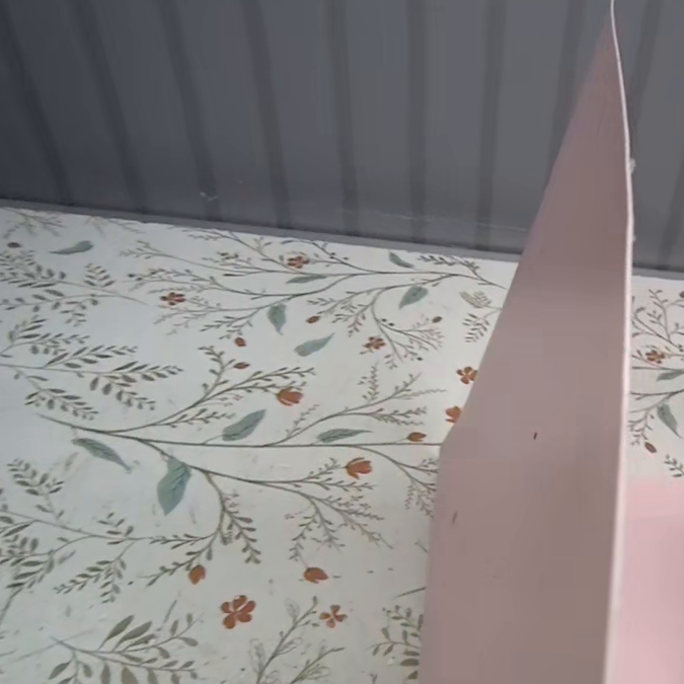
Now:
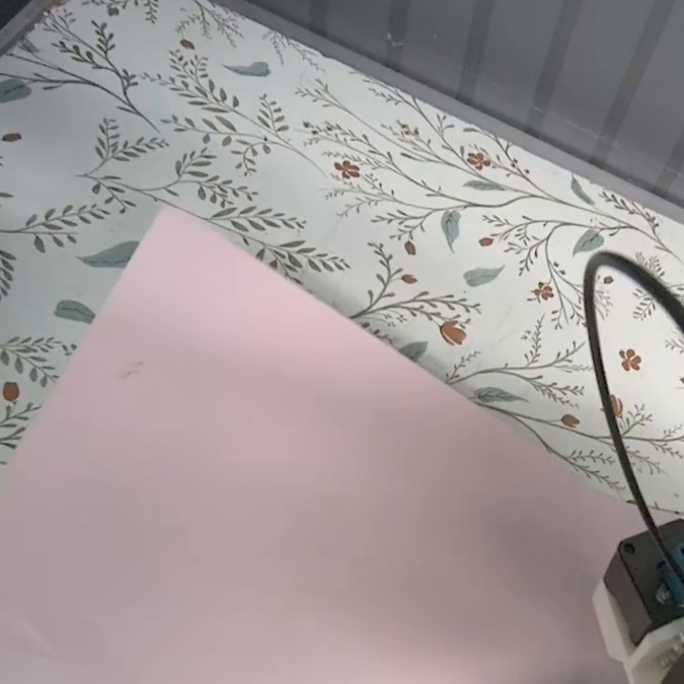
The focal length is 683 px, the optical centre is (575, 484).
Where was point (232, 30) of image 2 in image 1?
[55, 225]
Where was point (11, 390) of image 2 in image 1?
out of view
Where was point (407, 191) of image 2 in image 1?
[233, 300]
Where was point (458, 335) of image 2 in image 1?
[295, 397]
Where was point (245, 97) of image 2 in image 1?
[71, 269]
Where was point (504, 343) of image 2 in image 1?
[341, 392]
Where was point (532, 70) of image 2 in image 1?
[333, 182]
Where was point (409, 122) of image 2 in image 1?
[229, 250]
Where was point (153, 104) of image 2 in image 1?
out of view
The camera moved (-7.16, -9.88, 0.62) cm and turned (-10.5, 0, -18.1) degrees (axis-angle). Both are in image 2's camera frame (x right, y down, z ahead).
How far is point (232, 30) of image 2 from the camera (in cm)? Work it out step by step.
Same point in image 1: (55, 225)
Lens distortion: small, but non-square pixels can throw off triangulation
Depth by eye ~ 45.1 cm
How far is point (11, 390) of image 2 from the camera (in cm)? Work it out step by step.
Same point in image 1: out of view, so can't triangulate
Depth by eye ~ 30.9 cm
